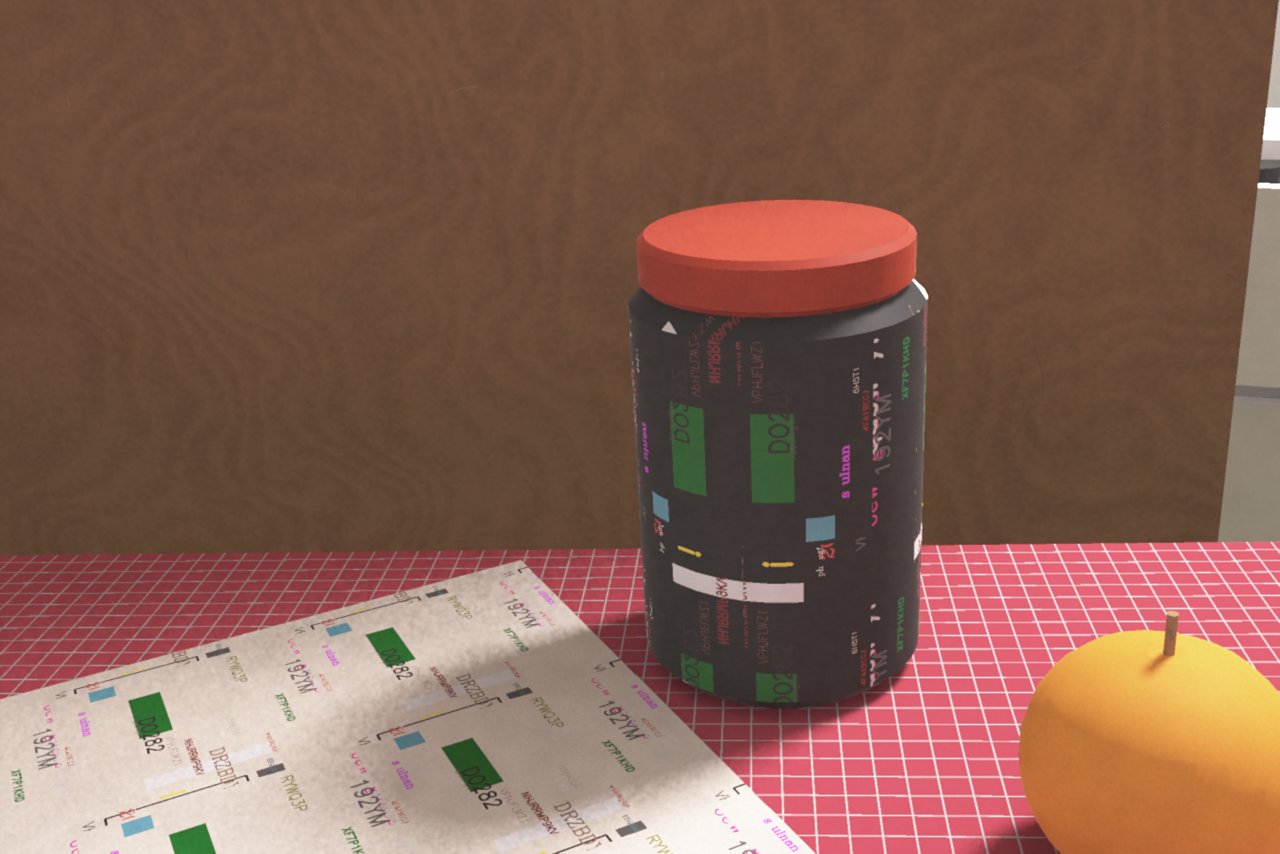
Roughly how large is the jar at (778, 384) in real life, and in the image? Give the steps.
Actual span: about 14.7 cm
Edges: (778, 200), (778, 708)
Span in pixels = 708 - 200 = 508 px
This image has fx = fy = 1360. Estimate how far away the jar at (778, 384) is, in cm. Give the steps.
Depth = focal length * actual span / span in pixels = 1360 * 14.7 / 508 = 39.4 cm
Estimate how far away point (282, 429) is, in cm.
61.9
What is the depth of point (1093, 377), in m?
0.58
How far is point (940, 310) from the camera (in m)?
0.57
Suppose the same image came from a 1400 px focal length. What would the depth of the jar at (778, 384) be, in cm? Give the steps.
Depth = focal length * actual span / span in pixels = 1400 * 14.7 / 508 = 40.5 cm
